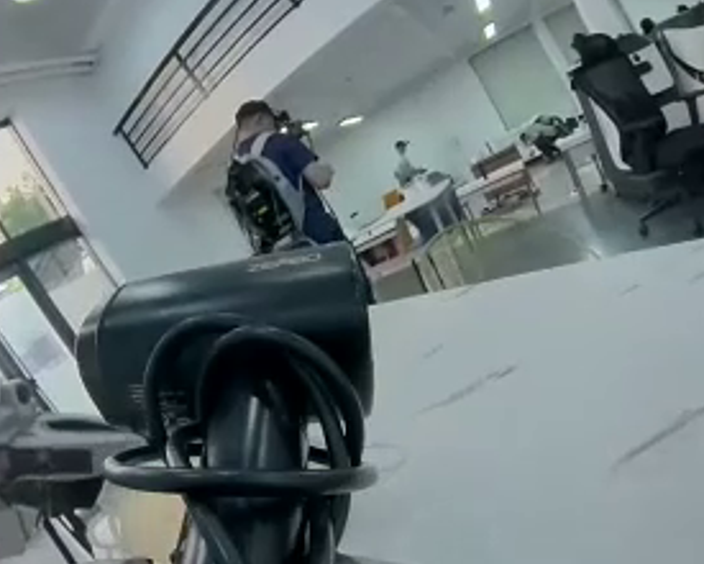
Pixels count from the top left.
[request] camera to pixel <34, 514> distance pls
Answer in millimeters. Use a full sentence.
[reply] Pixel <34, 514> sits 194 mm from the camera.
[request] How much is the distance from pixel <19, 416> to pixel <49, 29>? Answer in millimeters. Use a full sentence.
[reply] The estimated distance from pixel <49, 29> to pixel <19, 416> is 6200 mm.
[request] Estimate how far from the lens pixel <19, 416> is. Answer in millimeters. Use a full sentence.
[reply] The picture puts pixel <19, 416> at a depth of 212 mm.
